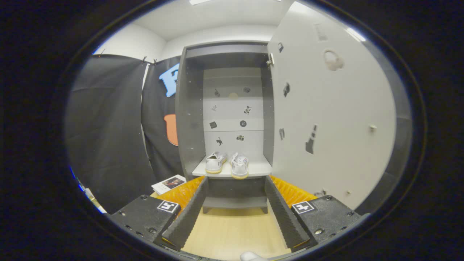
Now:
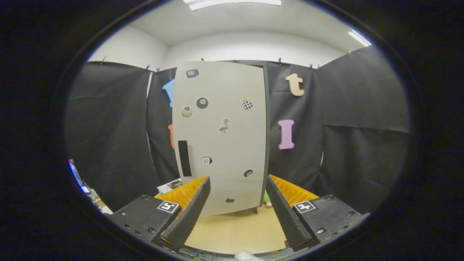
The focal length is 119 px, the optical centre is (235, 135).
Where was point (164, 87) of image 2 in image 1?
[160, 77]
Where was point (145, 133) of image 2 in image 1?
[140, 126]
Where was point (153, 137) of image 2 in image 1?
[149, 130]
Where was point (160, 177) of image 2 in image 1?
[156, 174]
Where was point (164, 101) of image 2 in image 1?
[160, 91]
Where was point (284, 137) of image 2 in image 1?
hidden
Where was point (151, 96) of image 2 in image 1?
[147, 87]
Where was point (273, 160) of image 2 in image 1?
hidden
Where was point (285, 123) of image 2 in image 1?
hidden
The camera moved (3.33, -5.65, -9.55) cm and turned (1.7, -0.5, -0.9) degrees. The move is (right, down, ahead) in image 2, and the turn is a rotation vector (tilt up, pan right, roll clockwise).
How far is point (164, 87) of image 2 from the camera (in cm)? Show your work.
In image 1: (160, 77)
Lens distortion: too large to triangulate
Depth by eye: about 96.0 cm
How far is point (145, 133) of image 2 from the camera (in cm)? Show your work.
In image 1: (140, 126)
Lens distortion: too large to triangulate
Depth by eye: about 89.5 cm
